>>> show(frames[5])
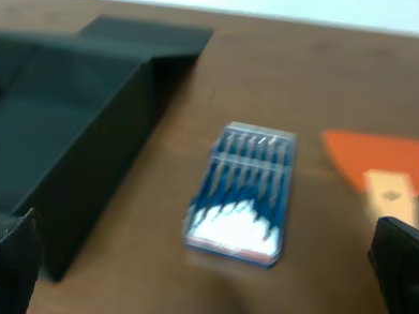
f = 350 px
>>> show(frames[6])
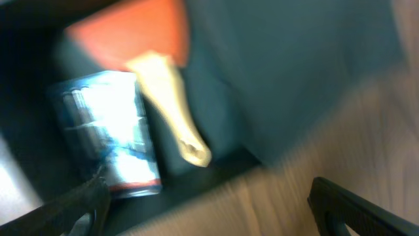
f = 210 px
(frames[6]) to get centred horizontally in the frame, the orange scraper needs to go right.
